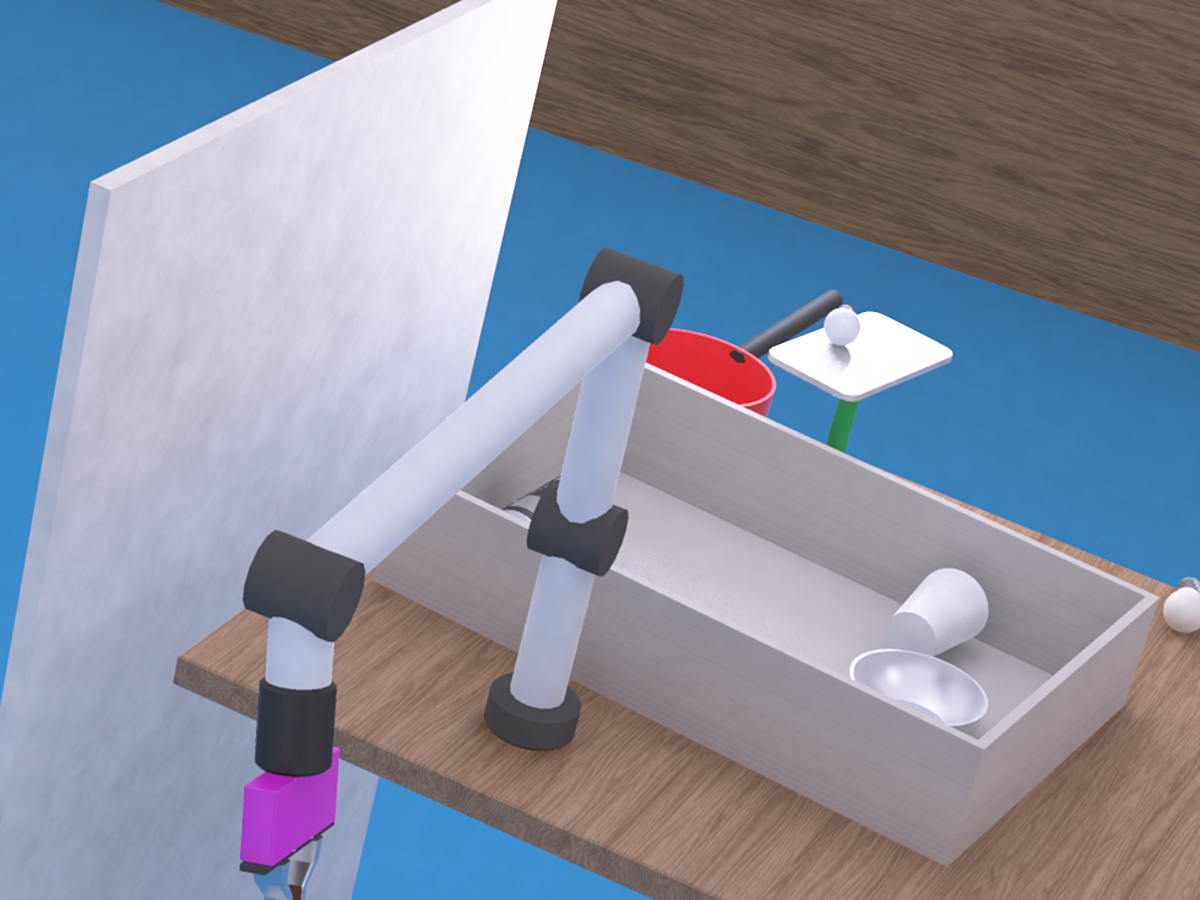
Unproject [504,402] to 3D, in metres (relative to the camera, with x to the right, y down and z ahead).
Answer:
(-0.073, -0.036, 2.754)

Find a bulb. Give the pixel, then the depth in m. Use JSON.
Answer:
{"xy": [842, 326], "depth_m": 3.573}

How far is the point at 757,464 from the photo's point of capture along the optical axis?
3521 millimetres

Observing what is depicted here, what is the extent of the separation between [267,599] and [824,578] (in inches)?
41.08

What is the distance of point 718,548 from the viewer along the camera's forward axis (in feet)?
11.49

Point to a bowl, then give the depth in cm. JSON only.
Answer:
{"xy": [923, 685], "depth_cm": 331.4}

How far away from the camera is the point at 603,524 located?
118.50 inches

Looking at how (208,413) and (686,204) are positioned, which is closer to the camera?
(208,413)

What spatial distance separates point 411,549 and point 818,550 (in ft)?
1.50

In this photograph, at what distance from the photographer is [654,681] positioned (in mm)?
3175

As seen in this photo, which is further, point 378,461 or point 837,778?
point 378,461

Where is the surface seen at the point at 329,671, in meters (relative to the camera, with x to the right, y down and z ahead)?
(-0.194, 0.159, 2.583)

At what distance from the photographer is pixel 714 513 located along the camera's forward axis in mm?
3562

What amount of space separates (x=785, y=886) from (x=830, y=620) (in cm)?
47.7

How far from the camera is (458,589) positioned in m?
3.25

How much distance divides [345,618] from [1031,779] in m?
0.86

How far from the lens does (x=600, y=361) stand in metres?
2.87

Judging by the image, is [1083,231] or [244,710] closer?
[244,710]

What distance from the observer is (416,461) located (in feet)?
8.78
